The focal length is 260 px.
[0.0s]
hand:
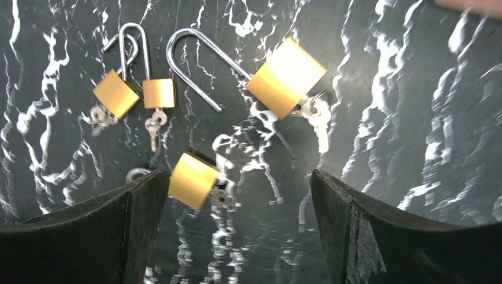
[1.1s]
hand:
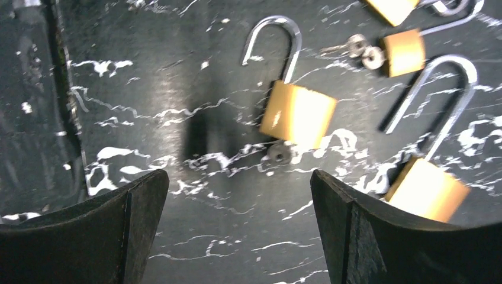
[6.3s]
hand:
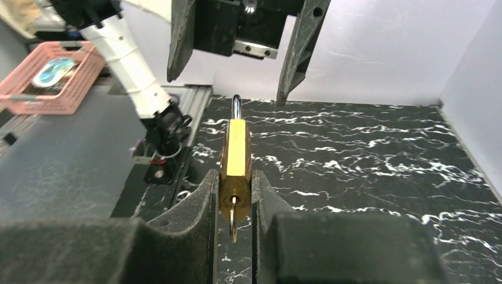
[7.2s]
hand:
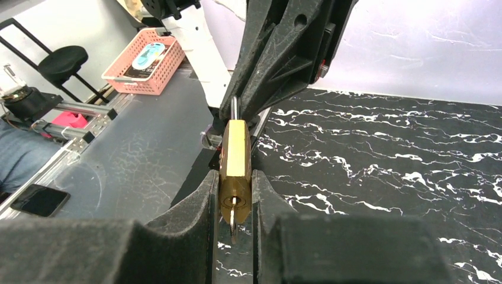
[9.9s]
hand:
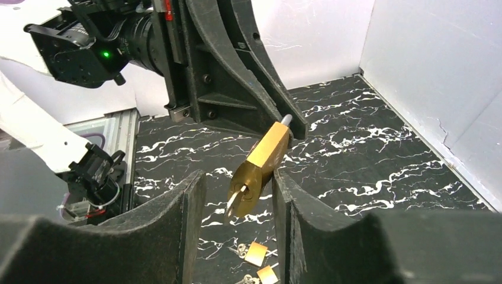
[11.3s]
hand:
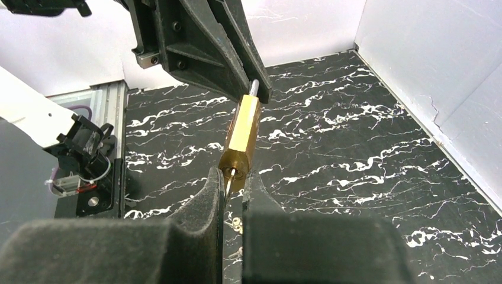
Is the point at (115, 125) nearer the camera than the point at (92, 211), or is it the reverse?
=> The point at (92, 211) is in front.
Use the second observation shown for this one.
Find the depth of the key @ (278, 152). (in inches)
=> About 7.9 inches from the camera.
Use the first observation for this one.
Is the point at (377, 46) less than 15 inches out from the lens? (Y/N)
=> Y
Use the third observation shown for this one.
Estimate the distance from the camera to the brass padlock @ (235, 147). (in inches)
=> Its depth is about 5.1 inches.
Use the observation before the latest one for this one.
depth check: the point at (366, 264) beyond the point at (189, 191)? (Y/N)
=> N
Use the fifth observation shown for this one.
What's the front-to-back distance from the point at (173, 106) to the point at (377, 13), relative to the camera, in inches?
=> About 20.6 inches.
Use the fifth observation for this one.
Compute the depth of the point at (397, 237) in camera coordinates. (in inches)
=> The camera is 1.3 inches from the point at (397, 237).
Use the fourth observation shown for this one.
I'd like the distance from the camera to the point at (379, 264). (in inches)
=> Roughly 1.2 inches.
